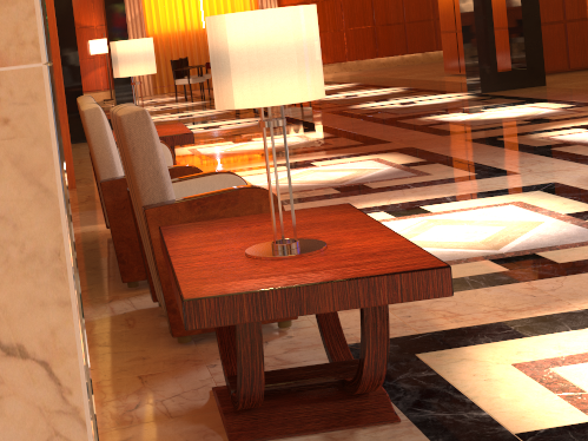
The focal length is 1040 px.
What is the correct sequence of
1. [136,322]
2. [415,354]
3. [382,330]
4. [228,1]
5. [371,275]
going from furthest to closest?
[228,1], [136,322], [415,354], [382,330], [371,275]

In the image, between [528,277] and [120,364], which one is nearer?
[120,364]

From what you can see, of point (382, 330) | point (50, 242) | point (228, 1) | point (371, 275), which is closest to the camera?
point (50, 242)

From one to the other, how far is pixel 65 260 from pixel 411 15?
26.0 m

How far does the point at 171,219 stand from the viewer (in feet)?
13.5

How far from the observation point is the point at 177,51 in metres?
25.5

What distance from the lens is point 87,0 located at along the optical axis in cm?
2489

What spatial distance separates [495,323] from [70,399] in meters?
2.80

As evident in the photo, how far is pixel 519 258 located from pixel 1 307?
12.9 feet

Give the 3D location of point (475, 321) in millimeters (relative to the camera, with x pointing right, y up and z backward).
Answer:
(698, -385, -4222)

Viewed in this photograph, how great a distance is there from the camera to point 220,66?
3.04 meters

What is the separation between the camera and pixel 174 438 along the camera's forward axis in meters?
3.26

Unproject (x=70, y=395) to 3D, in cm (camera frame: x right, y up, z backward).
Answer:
(-34, -27, -160)

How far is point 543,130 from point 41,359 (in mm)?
9056

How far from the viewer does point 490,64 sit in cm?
1520

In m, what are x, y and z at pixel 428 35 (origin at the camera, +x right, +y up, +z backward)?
(3.43, 4.73, -27.00)

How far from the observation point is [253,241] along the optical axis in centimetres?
343

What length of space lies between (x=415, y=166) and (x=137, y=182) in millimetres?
4717

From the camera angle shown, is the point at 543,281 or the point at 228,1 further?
the point at 228,1

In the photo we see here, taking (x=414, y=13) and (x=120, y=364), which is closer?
(x=120, y=364)

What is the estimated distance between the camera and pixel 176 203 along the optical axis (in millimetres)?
4098

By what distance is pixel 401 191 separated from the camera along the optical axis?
7.44m

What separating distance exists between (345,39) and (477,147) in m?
17.6
